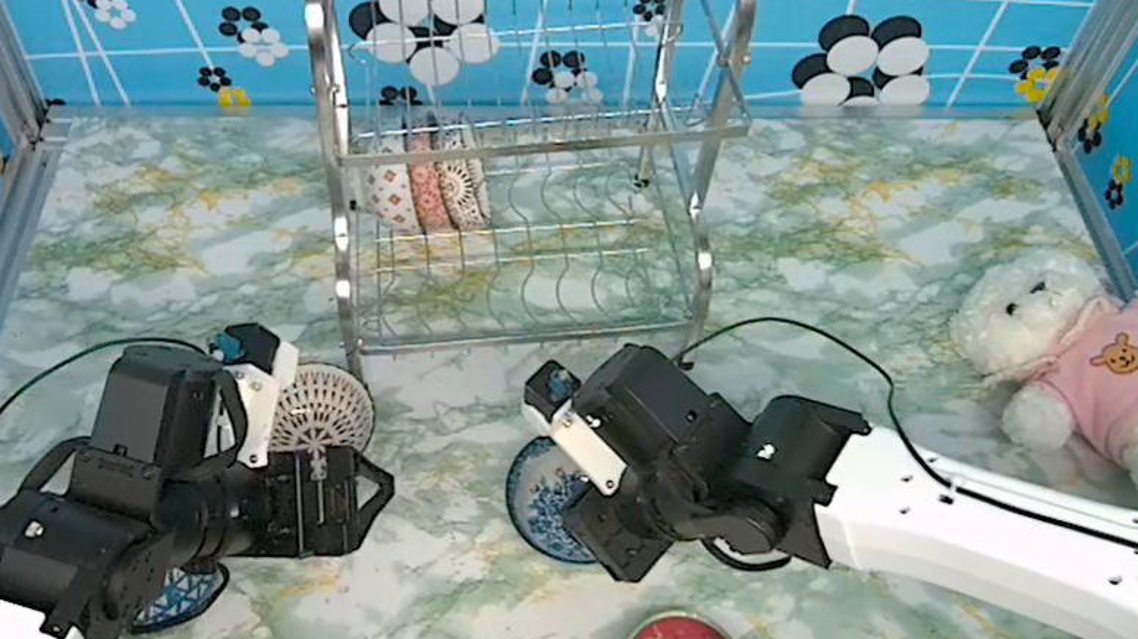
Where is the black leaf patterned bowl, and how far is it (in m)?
(433, 213), 1.002 m
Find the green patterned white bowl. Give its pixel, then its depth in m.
(389, 183), 0.988 m
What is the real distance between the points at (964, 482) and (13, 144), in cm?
108.3
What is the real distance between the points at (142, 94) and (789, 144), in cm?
74.0
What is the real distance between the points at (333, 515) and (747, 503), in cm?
25.4
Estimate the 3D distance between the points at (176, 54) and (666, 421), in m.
0.80
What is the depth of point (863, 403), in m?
0.99
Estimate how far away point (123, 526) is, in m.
0.54
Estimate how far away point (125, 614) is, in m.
0.54
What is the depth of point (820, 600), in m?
0.88
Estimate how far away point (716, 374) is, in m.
1.01
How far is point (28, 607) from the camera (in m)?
0.50
